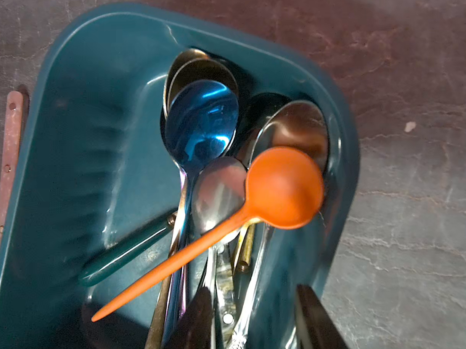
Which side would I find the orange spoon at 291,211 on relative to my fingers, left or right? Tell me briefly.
It's right for the orange spoon at 291,211.
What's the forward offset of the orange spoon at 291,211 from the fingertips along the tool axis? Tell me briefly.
Roughly 28 mm.
